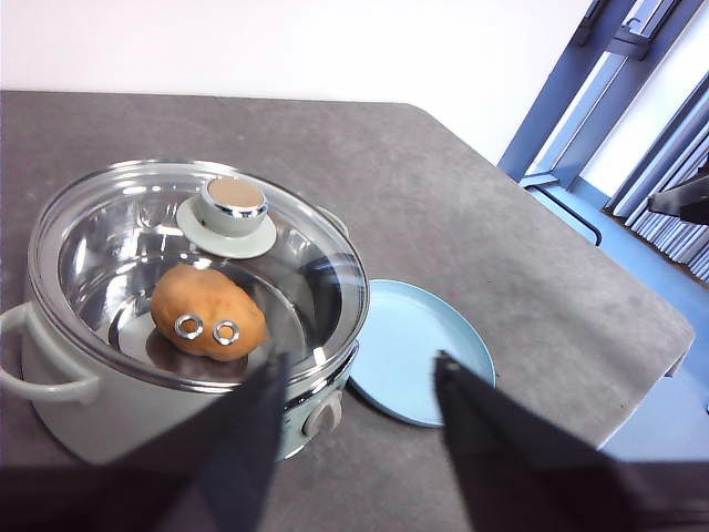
Looking down the gripper's axis, the fingertips are behind the potato by 0.238 m.
